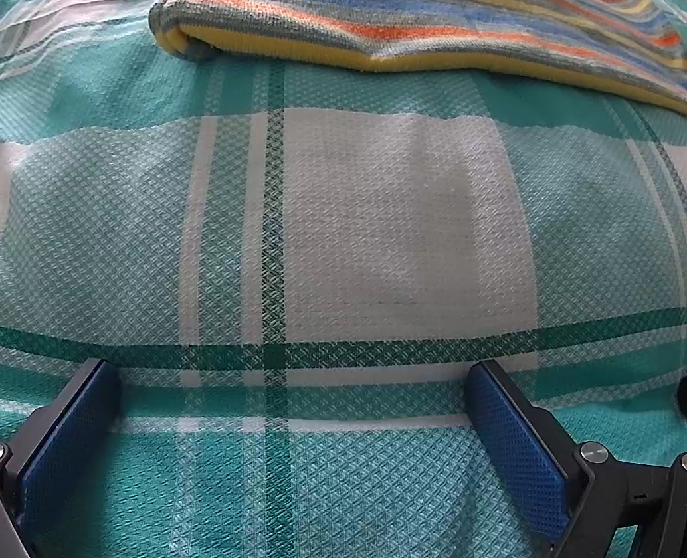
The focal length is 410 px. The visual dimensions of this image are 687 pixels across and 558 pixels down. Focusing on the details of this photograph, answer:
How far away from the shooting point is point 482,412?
9.1 cm

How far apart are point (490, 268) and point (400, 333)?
3.1 cm

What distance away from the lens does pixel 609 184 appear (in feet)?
0.390

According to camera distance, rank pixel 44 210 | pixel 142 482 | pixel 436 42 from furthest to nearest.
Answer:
pixel 436 42 > pixel 44 210 > pixel 142 482

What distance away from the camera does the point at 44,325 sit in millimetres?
86

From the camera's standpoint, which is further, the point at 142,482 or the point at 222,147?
the point at 222,147

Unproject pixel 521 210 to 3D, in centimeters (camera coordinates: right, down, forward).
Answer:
(5.3, -1.9, 11.2)

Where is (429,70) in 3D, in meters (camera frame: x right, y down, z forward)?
(0.035, -0.077, 0.139)

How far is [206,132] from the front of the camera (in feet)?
0.377

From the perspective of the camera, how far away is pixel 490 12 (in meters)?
0.168

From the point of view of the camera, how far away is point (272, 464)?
0.083 meters

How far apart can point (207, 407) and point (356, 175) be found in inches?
2.87

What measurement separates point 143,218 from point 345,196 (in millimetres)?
55

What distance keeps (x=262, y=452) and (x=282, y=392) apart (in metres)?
0.015

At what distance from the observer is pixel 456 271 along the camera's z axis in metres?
0.105

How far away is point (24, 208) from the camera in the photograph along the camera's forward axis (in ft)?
0.320

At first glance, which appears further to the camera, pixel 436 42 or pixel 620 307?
pixel 436 42

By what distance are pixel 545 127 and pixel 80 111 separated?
173mm

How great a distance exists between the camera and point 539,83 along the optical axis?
0.474 ft

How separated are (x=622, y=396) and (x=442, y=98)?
0.370 feet

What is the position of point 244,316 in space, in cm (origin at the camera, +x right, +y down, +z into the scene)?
(-2.3, 0.9, 9.5)

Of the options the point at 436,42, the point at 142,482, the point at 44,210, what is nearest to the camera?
the point at 142,482
